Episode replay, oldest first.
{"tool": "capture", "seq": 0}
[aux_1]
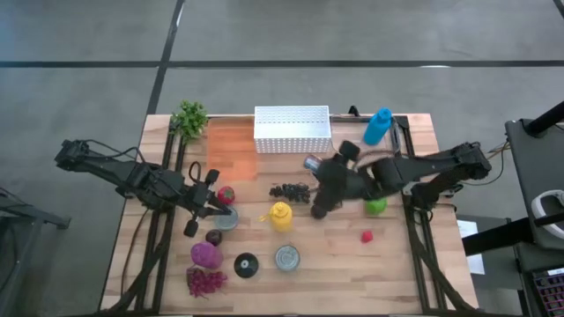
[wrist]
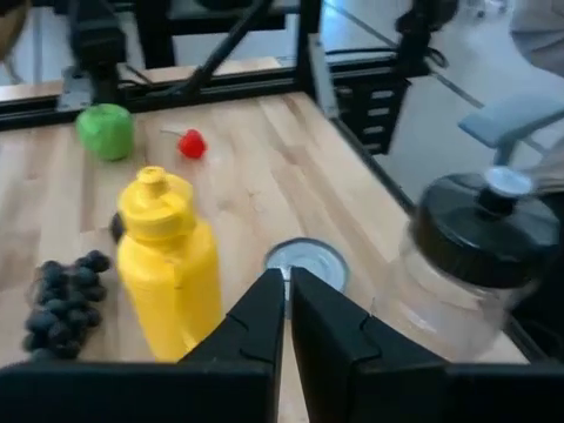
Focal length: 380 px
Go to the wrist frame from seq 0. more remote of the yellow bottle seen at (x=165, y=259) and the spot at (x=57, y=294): the spot at (x=57, y=294)
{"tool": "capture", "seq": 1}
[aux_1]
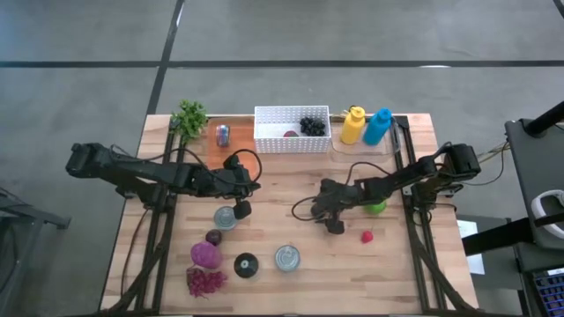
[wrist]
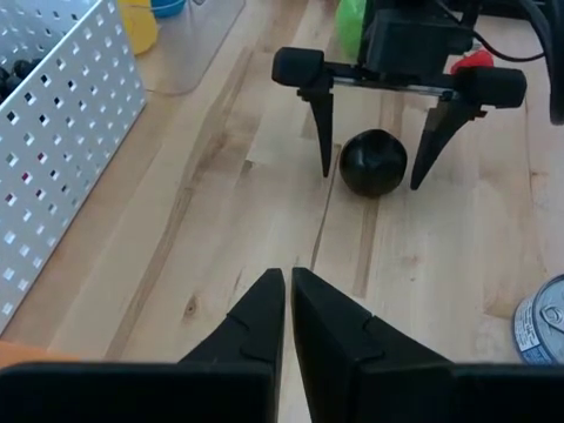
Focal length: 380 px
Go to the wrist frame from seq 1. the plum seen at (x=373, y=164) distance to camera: 31.9 cm
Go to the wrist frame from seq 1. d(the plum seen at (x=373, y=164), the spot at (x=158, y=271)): 19.6 cm
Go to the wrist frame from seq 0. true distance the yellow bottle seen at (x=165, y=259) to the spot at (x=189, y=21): 83.3 cm
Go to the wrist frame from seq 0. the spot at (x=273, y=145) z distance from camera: 60.5 cm
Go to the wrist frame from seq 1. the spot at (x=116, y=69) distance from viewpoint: 33.9 cm
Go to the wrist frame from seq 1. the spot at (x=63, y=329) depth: 27.3 cm
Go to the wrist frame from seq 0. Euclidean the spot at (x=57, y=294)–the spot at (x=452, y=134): 238.8 cm
